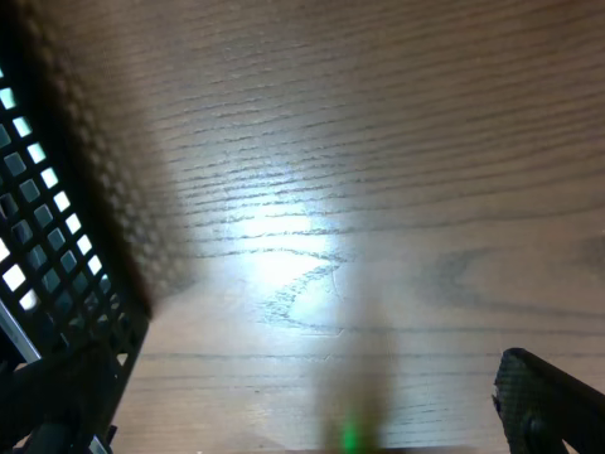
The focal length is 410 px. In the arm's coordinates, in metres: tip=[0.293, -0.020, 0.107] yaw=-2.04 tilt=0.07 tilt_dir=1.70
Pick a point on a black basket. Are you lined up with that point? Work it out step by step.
Black basket: pixel (20, 257)
Where the gripper would land: (316, 185)
Error right in the picture ≈ -0.116 m
Error up in the picture ≈ -0.010 m
Picture right, in the arm's axes = (cos(yaw), sin(yaw)) = (cos(-2.04), sin(-2.04)) = (-0.452, -0.892)
Picture up, in the arm's axes = (-sin(yaw), cos(yaw)) = (0.892, -0.452)
Move = error right × picture right + error up × picture up = -0.116 × (-0.452, -0.892) + (-0.010) × (0.892, -0.452) = (0.044, 0.108) m
Target = tip + move = (0.293, -0.020) + (0.044, 0.108) = (0.337, 0.088) m
Distance to move = √(0.044² + 0.108²) = 0.117 m
Lined up (within 0.02 m)? 0.117 ≥ 0.02, so no
